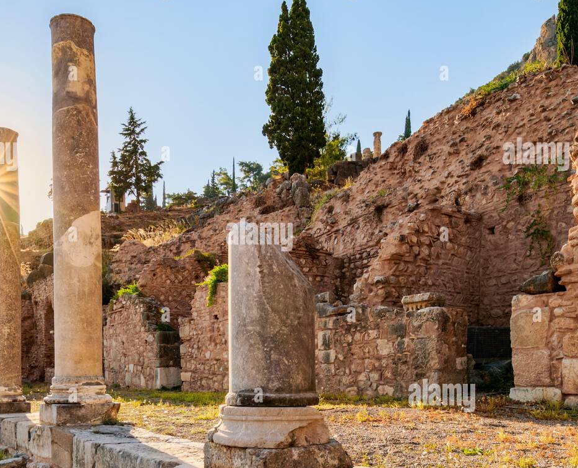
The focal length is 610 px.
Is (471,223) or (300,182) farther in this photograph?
(300,182)

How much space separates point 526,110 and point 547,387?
10.1m

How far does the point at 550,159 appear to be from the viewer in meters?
14.2

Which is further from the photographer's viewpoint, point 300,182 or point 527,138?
point 300,182

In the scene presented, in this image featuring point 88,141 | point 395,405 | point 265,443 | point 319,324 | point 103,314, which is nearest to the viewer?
point 265,443

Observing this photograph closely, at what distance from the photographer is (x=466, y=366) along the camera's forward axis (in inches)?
371

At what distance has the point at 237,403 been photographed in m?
3.79

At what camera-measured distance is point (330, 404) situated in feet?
30.5

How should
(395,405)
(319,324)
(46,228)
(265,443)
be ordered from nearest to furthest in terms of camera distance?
(265,443) < (395,405) < (319,324) < (46,228)

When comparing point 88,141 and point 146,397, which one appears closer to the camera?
point 88,141

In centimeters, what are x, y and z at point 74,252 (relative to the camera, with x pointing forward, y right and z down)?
(677, -243, 21)

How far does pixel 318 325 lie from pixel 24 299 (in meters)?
16.5

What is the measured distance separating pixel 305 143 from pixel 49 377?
717 inches

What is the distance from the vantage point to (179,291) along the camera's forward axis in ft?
59.9

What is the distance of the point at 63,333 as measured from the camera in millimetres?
6703

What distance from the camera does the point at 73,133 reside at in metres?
6.94

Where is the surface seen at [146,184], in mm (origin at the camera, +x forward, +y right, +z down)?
(43152, -10161, -3510)

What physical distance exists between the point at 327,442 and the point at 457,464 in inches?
44.3

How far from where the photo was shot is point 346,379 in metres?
10.3

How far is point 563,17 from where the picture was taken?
24345 mm

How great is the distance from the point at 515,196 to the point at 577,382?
281 inches

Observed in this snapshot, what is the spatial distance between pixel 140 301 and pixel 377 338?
882 cm

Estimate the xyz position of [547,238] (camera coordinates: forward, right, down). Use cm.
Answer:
(1320, 548, 10)
